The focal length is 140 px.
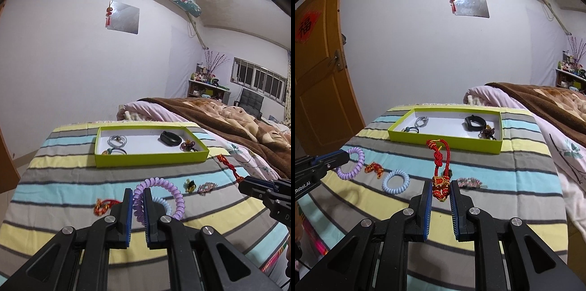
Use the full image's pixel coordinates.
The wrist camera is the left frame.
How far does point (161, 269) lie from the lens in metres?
0.122

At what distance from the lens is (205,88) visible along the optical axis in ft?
7.666

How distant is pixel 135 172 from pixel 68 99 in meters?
1.164

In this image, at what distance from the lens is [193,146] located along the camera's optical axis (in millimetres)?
404

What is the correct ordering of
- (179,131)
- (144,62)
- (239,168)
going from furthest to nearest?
(144,62) > (179,131) > (239,168)

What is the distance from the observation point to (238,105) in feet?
6.534

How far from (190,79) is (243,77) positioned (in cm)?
110.8

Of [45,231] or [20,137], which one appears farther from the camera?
[20,137]

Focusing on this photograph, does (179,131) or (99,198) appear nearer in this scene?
(99,198)

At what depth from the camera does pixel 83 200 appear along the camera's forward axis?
0.680ft

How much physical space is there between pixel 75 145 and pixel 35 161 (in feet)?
0.402

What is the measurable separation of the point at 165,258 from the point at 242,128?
86.5 centimetres

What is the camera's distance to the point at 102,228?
63mm

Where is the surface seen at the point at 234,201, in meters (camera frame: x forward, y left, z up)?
(0.231, -0.193, -0.115)

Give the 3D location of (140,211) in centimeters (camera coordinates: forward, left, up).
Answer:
(11.2, 0.4, -5.8)

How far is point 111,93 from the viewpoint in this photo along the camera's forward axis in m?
1.388

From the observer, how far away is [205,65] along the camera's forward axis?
2.297 m
